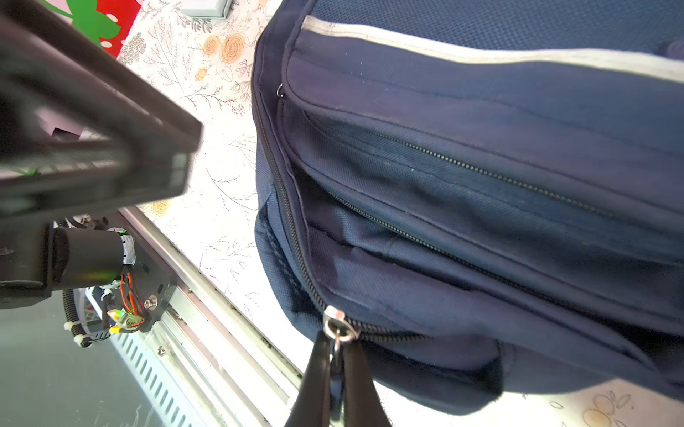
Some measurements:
Give the depth of the surface at (228,252) relative to the camera. I need it in meters. Roughly is fine. Tell me briefly.
0.26 m.
Give me the depth of the surface at (210,170). I need it in meters. Roughly is fine. Tell me briefly.
0.29 m.
Say how far the surface at (238,294) is from the surface at (231,37). I need it in meters. Roughly is fine. Tell me briefly.
Approximately 0.30 m.
What depth does the camera see the surface at (577,105) at (meters)? Roughly is fine. Tell me briefly.
About 0.08 m.
How far does the surface at (238,294) lie from the point of view of this shot (meters)? Roughly is fine. Tell me briefly.
Roughly 0.25 m from the viewpoint.
Depth-wise, which is further back, the surface at (263,372) or the surface at (231,37)? Tell me briefly.
The surface at (231,37) is deeper.
Need depth of the surface at (213,69) from the camera. I need it in meters. Roughly is fine. Tell me briefly.
Depth: 0.31 m.
